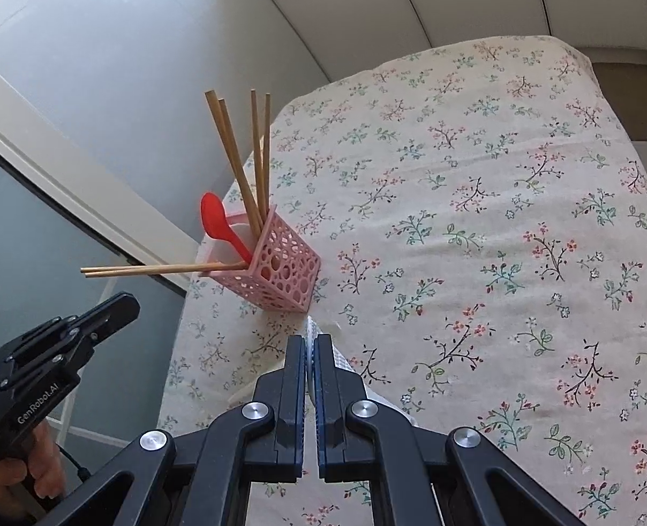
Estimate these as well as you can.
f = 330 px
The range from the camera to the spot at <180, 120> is 59.6 cm.
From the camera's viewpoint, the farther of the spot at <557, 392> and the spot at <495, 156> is the spot at <495, 156>.
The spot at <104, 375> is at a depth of 35.9 cm.
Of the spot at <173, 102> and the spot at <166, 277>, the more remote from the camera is the spot at <173, 102>.
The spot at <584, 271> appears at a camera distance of 22.0 cm.
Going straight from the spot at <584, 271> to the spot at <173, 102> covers 73.2 cm.
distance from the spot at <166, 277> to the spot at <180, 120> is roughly 35.7 cm
